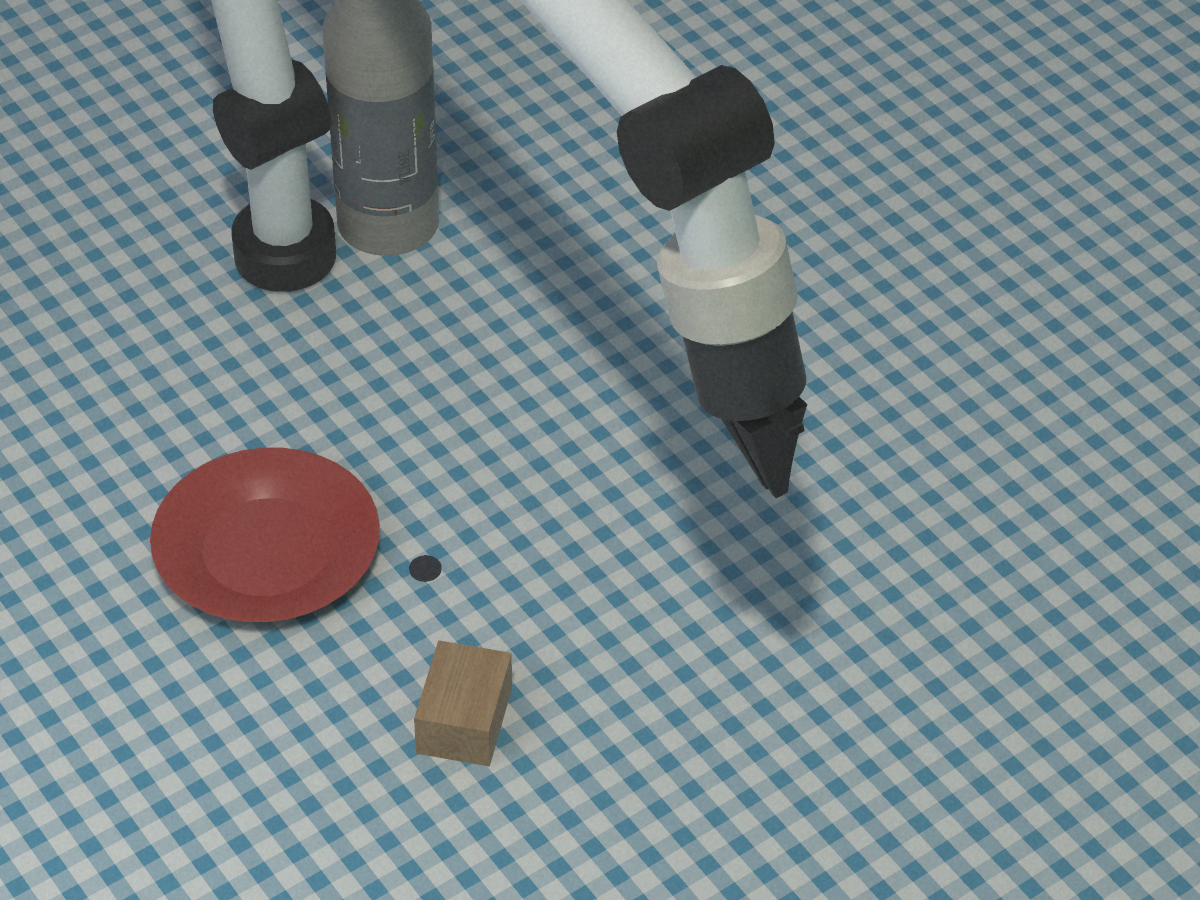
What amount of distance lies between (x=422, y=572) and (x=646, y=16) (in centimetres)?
59.8

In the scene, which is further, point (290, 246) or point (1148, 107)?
point (1148, 107)

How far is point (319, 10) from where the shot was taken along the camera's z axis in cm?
235.5

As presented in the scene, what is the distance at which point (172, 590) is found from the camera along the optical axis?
1.93 m

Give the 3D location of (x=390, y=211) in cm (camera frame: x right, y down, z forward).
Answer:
(-15.2, -17.3, 213.7)

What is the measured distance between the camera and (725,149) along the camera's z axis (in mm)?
1535

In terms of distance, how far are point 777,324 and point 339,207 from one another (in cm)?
64.3

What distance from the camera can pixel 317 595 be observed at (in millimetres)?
1938

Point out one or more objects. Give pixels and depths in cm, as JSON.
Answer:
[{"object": "plate", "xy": [264, 534], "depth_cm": 198.5}]

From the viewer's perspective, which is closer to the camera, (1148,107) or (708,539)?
(708,539)

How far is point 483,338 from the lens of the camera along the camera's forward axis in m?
2.12

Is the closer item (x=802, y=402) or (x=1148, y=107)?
(x=802, y=402)

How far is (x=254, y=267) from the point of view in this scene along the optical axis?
6.980ft

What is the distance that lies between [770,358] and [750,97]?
151mm

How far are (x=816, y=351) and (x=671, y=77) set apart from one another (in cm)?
58.5

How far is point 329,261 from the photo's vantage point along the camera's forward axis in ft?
7.04

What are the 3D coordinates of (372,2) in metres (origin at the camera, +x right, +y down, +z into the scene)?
(-0.155, -0.305, 2.014)

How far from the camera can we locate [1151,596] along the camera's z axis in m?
1.96
